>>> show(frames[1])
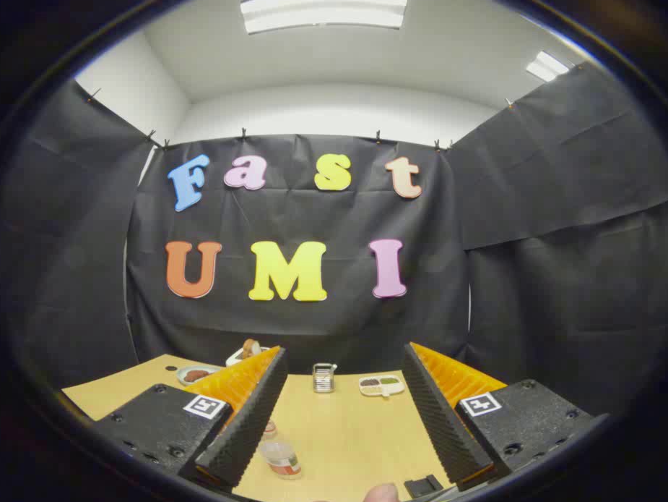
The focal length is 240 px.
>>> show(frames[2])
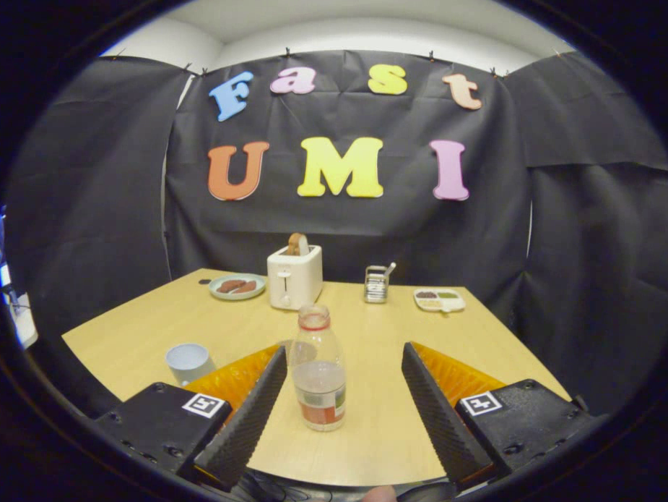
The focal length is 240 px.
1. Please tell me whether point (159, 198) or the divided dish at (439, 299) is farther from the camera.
Point (159, 198) is further away.
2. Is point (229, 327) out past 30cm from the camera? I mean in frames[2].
Yes.
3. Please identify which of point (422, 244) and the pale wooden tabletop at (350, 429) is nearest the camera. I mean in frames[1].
The nearer one is the pale wooden tabletop at (350, 429).
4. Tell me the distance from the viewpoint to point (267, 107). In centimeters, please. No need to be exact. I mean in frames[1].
Roughly 159cm.
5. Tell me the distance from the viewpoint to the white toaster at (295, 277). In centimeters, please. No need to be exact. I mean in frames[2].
Maybe 62cm.
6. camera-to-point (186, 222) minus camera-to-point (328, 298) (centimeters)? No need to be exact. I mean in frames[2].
Point (186, 222) sits 38cm further back.
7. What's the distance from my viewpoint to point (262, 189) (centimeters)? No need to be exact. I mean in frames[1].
Point (262, 189) sits about 118cm away.
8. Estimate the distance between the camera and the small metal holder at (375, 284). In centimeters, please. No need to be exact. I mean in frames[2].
69cm.
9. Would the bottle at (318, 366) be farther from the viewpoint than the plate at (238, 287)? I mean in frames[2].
No.
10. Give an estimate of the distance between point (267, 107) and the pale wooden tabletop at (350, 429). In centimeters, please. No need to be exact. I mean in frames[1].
Just about 232cm.
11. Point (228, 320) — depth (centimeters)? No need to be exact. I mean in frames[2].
Depth: 55cm.
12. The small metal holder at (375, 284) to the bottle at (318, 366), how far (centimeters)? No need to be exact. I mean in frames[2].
roughly 50cm
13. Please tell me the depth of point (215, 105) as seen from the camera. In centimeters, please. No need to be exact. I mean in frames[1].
It's 163cm away.
